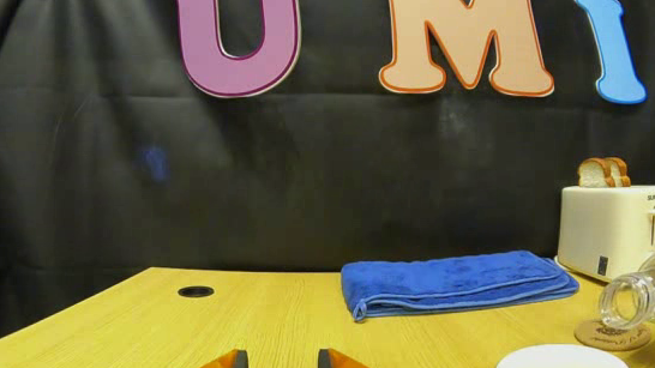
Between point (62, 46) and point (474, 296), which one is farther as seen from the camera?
point (62, 46)

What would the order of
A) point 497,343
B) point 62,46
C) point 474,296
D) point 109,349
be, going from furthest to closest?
point 62,46, point 474,296, point 497,343, point 109,349

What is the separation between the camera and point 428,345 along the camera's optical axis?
35.3cm

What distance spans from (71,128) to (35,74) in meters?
0.133

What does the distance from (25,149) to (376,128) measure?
59.7cm

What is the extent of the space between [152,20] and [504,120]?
685 millimetres

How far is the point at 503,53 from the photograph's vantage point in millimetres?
624

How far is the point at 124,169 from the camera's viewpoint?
62.1 cm

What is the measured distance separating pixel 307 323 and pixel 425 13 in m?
0.603

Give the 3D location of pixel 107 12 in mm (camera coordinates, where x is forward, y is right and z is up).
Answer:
(584, -414, 382)

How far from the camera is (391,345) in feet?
1.175

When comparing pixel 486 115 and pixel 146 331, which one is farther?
pixel 486 115

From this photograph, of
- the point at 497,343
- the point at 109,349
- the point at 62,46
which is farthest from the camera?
the point at 62,46

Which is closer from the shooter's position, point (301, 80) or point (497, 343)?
point (497, 343)

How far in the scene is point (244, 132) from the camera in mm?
656

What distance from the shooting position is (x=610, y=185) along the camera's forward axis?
476 mm

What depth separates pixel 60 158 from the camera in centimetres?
54.0

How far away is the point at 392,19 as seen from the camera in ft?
2.043

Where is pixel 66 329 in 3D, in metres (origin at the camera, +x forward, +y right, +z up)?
(0.325, -0.283, -0.185)

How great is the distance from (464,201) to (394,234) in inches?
5.54

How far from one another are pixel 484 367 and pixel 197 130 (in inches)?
23.68

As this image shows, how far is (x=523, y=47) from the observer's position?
621 mm

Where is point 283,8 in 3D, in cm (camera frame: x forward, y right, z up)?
(54.1, -6.2, 31.1)
